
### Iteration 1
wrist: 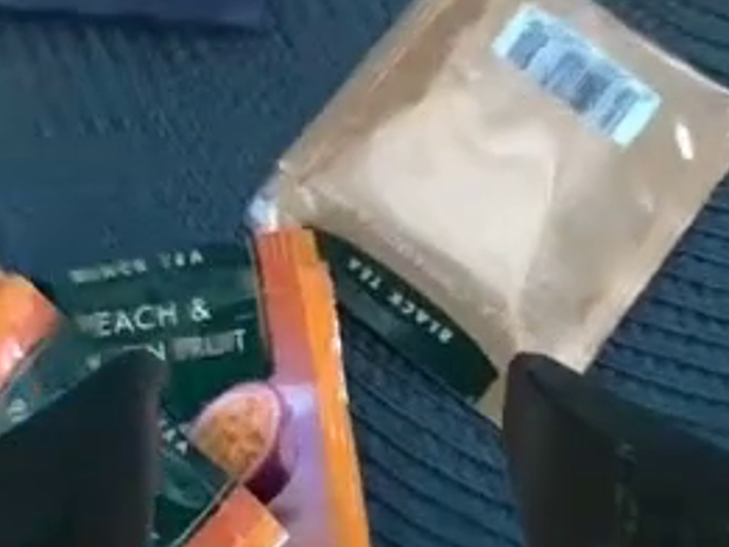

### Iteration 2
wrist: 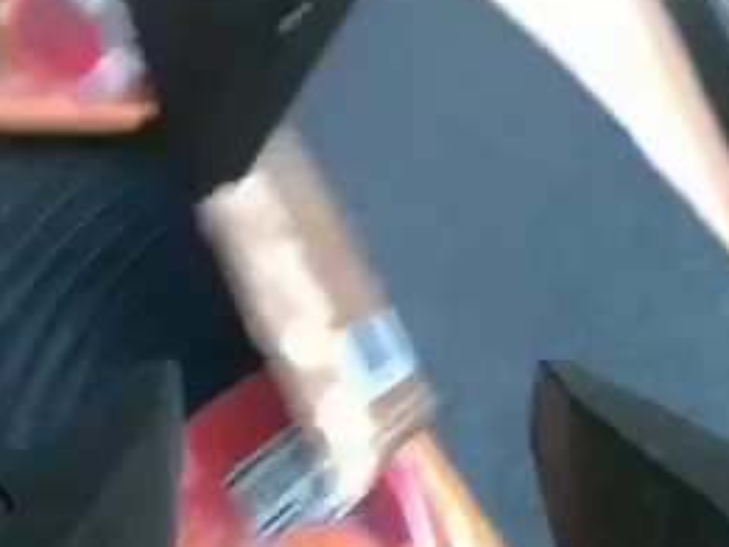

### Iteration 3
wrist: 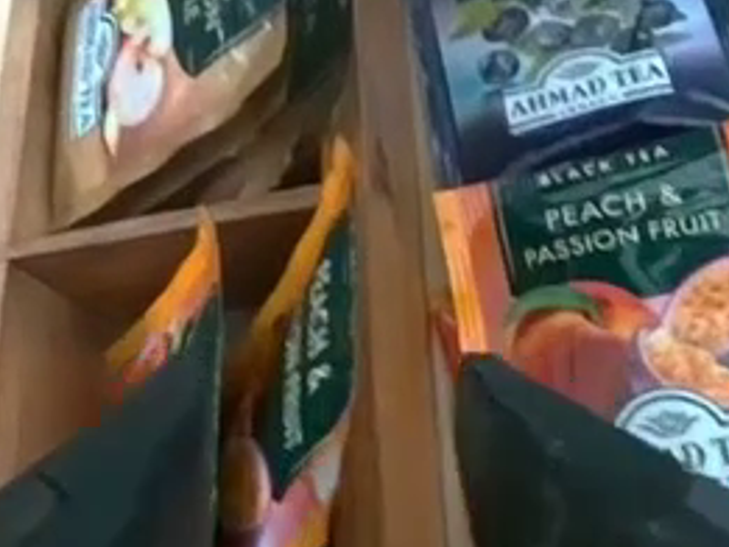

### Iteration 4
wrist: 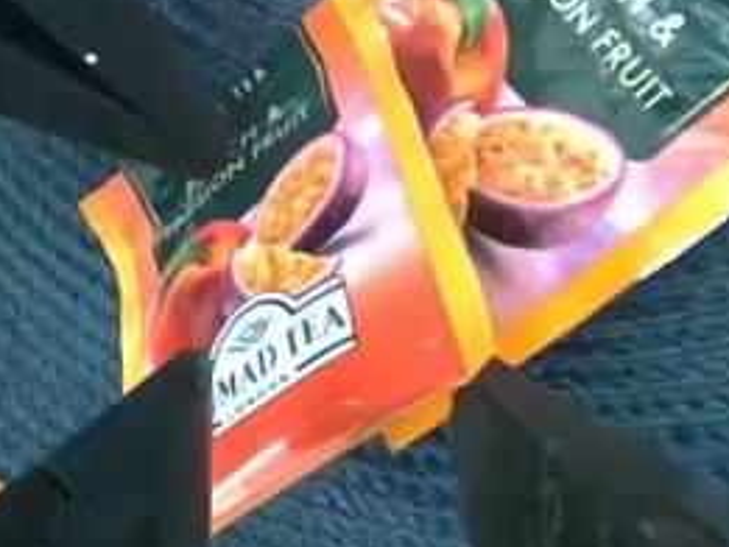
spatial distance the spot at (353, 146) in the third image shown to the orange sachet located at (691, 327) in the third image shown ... 2.6 inches
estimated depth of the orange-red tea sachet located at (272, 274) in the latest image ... 5.6 inches
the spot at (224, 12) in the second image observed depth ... 4.2 inches
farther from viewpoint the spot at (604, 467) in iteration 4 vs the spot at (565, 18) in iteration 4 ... The spot at (565, 18) in iteration 4
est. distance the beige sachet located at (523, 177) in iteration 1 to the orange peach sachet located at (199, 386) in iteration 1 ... 2.8 inches
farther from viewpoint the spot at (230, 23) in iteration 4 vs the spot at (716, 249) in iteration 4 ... The spot at (230, 23) in iteration 4
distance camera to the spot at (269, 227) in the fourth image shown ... 5.7 inches
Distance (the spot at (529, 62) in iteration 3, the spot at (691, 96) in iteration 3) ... 1.4 inches
